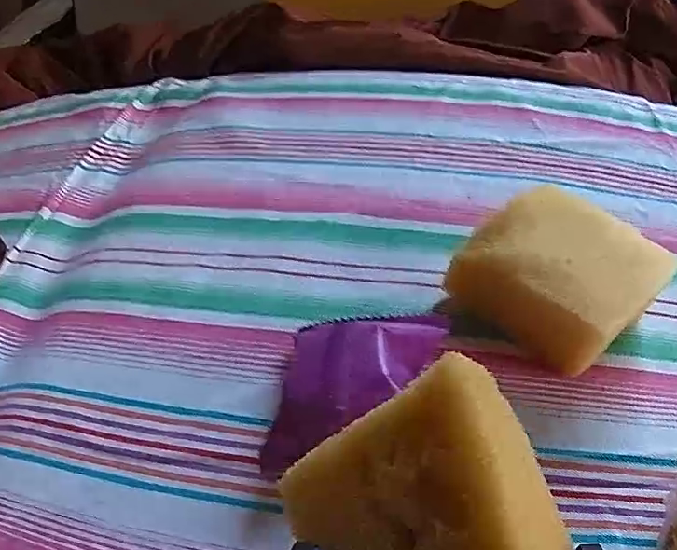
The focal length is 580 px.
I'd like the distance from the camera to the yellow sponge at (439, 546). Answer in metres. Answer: About 0.096 metres.
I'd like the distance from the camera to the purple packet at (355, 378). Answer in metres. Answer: About 0.163 metres.
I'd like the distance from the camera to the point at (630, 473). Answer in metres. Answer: About 0.164 metres.
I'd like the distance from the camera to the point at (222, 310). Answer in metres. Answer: About 0.231 metres.
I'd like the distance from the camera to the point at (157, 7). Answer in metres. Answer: About 0.870 metres.
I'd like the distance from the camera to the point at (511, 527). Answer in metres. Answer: About 0.091 metres.
